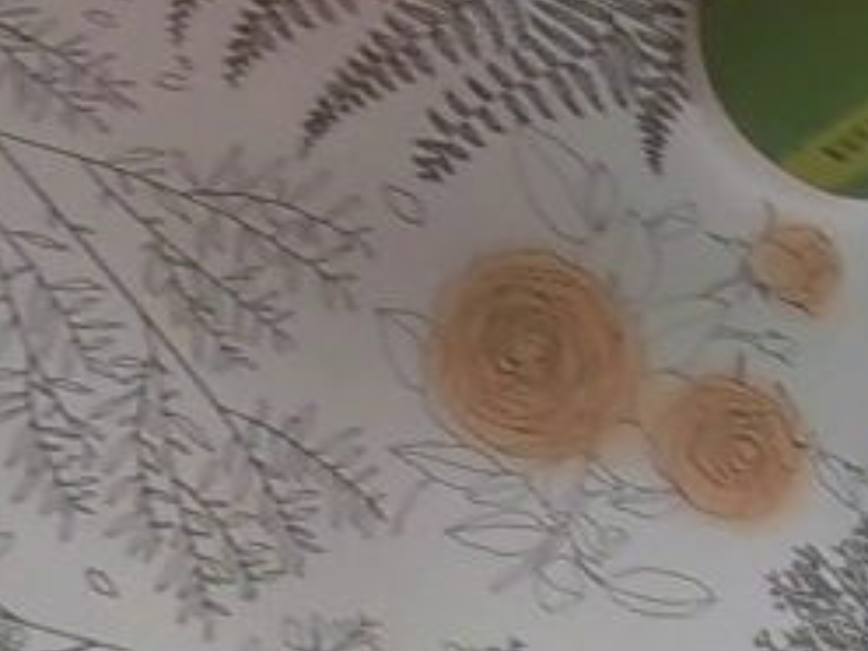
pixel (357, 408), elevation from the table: 0cm
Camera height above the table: 24cm
